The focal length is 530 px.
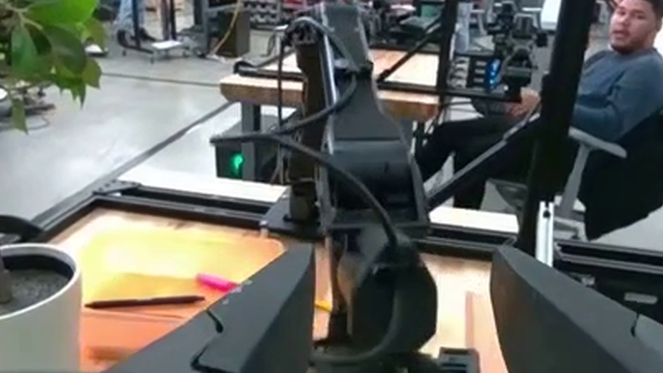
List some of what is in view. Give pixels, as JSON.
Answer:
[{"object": "seated person", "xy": [607, 76]}]

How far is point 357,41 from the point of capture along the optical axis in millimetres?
470

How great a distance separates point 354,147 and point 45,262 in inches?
14.10

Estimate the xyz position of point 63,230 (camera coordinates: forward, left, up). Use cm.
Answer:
(85.5, 41.7, -6.9)

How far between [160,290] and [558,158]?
1.878 feet

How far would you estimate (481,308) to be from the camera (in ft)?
2.318

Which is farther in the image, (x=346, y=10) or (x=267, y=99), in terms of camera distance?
(x=267, y=99)

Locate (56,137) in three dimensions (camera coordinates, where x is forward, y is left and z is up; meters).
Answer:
(3.756, 1.881, 0.340)

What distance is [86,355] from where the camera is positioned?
1.972ft

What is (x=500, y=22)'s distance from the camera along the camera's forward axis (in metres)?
2.471

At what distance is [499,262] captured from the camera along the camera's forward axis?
100 millimetres

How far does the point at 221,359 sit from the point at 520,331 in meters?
0.052

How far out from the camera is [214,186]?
1.023m

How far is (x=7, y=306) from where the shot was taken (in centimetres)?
49.7

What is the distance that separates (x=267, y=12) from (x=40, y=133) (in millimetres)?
2697

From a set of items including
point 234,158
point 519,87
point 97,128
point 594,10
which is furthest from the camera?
point 97,128

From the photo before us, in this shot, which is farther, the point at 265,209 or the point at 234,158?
the point at 234,158

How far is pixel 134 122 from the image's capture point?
4.119 metres
